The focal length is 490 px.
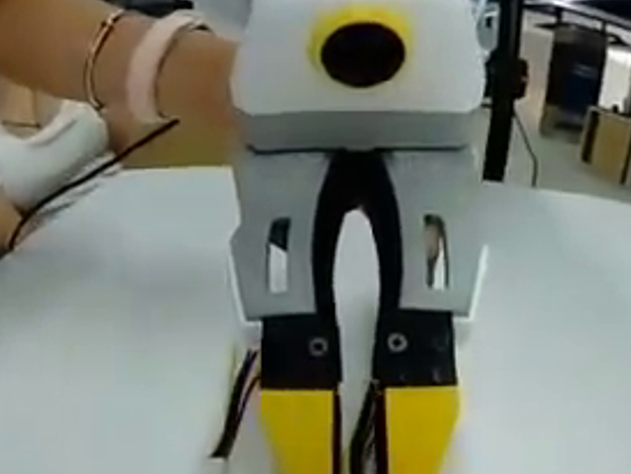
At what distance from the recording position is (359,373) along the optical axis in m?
0.208

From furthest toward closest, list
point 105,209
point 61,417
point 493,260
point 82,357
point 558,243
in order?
point 105,209 → point 558,243 → point 493,260 → point 82,357 → point 61,417

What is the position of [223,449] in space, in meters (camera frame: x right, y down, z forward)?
(-0.034, 0.074, 0.159)

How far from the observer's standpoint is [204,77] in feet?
0.736

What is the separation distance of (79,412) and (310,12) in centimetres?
17.2

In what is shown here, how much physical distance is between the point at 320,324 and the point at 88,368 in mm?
134

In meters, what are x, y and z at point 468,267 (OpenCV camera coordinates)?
(0.046, 0.008, 0.143)

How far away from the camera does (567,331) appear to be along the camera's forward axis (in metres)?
0.248

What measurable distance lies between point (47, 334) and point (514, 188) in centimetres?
49.7

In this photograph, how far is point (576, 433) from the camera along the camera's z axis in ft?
0.561

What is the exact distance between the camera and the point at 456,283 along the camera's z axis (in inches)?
5.53

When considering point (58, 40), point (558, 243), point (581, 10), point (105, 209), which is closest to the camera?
point (58, 40)

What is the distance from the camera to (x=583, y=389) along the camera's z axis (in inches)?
7.82

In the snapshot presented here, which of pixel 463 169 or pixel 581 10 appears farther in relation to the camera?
pixel 581 10

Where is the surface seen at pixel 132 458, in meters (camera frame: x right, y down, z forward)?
(-0.069, 0.078, 0.156)

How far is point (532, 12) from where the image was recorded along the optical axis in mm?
5322

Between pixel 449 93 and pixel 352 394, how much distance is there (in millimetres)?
126

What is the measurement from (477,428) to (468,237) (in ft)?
0.271

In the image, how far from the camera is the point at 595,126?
444.1 centimetres

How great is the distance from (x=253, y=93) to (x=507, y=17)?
0.586m

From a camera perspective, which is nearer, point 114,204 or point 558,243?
point 558,243

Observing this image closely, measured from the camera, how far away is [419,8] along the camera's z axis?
4.52 inches

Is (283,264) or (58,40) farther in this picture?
(58,40)
